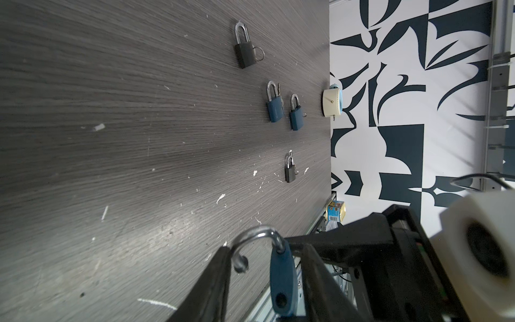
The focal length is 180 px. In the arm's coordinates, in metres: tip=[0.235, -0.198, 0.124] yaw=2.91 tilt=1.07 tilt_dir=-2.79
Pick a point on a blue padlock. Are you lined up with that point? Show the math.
Blue padlock: pixel (281, 275)
Going straight down, the gripper lands at: (150, 220)
Offset right in the picture ≈ 0.020 m
Offset up in the picture ≈ -0.018 m
Picture right, in the arm's axes = (cos(yaw), sin(yaw)) = (cos(2.91), sin(2.91)) = (-0.973, 0.230)
Picture up, in the arm's axes = (-sin(yaw), cos(yaw)) = (-0.230, -0.973)
Move = offset right * picture right + offset up * picture up = 0.020 * (-0.973, 0.230) + (-0.018) * (-0.230, -0.973) = (-0.015, 0.022) m
New position = tip + move = (0.235, -0.198) + (-0.015, 0.022) = (0.220, -0.176) m
Length of the move = sqrt((-0.015)^2 + 0.022^2) = 0.027 m
Lined up (within 0.02 m)? 0.027 >= 0.02, so no
